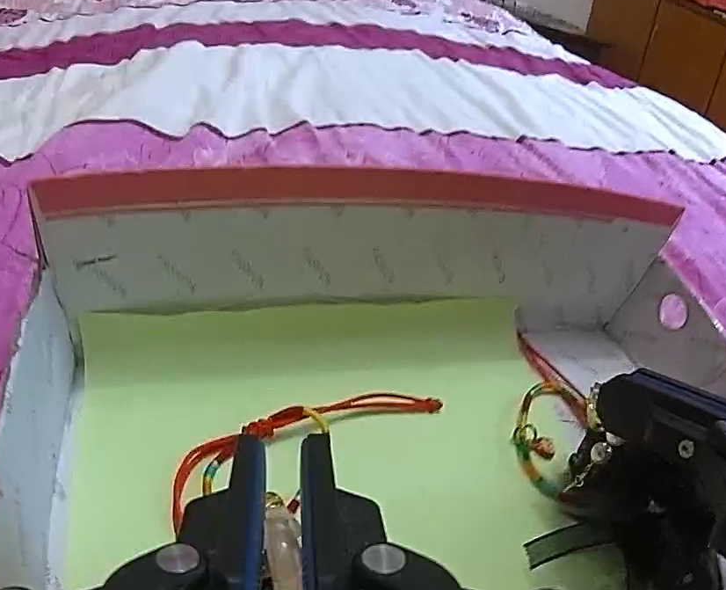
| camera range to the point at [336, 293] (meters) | 0.216 |
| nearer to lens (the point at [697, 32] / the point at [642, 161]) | point at [642, 161] |
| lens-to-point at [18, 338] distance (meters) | 0.139 |
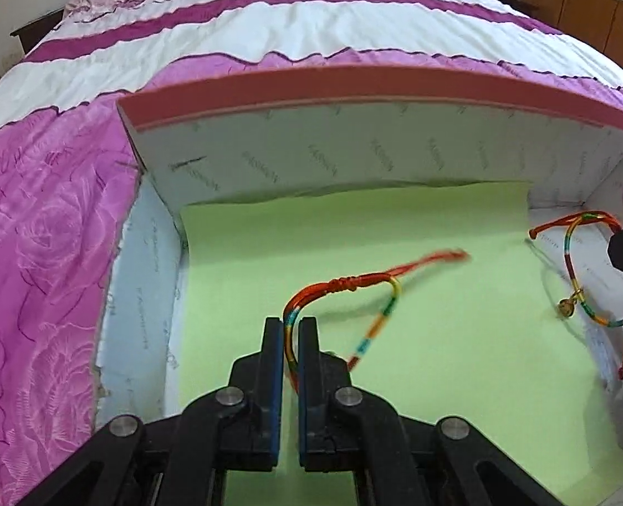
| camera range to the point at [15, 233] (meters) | 0.145 |
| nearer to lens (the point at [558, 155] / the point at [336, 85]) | point at [336, 85] |
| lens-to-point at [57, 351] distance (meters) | 0.120 |
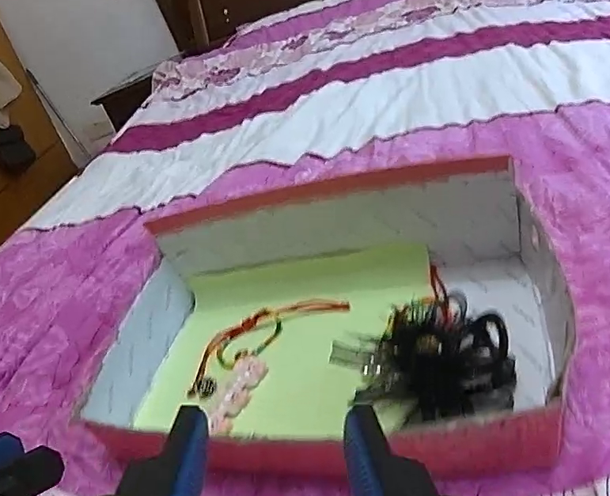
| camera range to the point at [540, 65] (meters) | 0.605 |
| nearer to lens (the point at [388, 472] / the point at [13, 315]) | point at [388, 472] |
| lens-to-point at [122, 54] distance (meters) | 2.059 |
